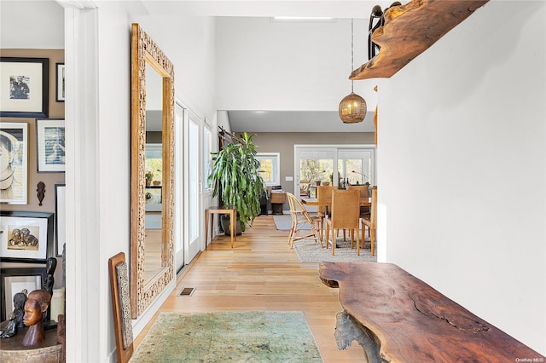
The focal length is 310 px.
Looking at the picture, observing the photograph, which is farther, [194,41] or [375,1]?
[194,41]

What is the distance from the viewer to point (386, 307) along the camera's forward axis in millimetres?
1179

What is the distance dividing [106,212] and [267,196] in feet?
24.8

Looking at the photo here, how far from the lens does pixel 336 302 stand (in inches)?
108

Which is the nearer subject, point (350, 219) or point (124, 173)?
point (124, 173)

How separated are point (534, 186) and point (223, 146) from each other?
561 cm

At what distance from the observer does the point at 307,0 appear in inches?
80.9

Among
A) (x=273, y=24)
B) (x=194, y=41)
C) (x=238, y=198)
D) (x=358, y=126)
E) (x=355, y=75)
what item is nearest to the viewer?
(x=355, y=75)

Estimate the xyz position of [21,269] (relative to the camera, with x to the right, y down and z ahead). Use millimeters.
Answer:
(-1437, 505, 1794)

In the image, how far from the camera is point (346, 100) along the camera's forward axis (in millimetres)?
3889

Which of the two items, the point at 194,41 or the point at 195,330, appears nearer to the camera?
the point at 195,330

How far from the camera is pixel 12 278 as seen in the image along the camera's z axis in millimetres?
1779

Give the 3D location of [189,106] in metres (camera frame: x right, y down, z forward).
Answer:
(-1.02, -0.92, 3.86)

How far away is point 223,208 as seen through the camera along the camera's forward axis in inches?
213

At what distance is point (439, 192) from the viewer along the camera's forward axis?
55.7 inches

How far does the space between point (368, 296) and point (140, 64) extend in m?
1.93

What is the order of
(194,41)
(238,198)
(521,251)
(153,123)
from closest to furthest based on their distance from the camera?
(521,251) < (153,123) < (194,41) < (238,198)

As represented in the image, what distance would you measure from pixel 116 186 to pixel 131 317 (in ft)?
2.84

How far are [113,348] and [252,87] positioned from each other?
17.3 feet

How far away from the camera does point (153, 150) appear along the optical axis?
7.96 ft

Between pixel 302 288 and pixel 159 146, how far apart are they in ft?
6.14

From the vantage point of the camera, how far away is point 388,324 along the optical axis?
1.04 m

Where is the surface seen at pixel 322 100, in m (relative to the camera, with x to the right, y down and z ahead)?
(0.99, -1.62, 6.23)
